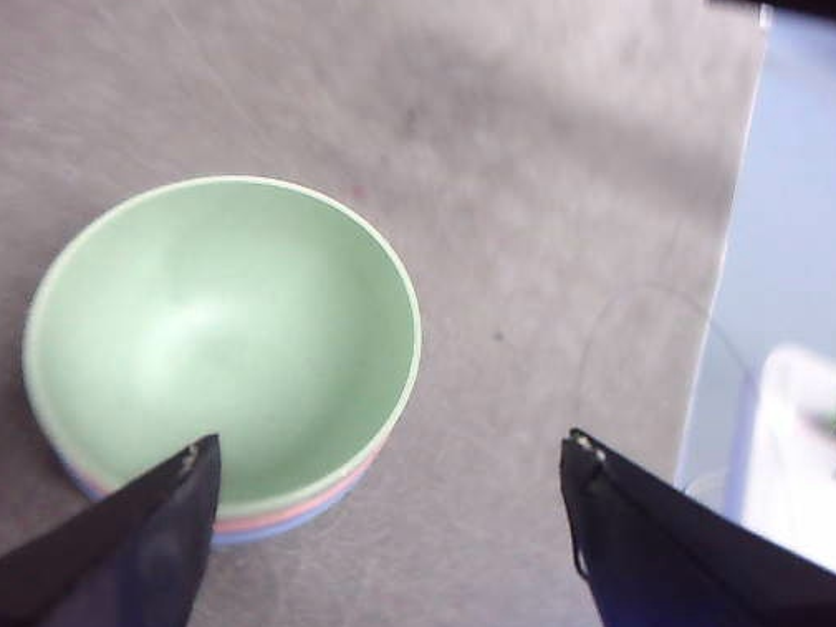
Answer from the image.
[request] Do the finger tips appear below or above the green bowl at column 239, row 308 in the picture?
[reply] In the picture, the finger tips are below the green bowl at column 239, row 308.
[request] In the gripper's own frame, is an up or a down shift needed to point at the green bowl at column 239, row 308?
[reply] Go down.
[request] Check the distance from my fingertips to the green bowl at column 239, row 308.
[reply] Estimated at 27.4 centimeters.
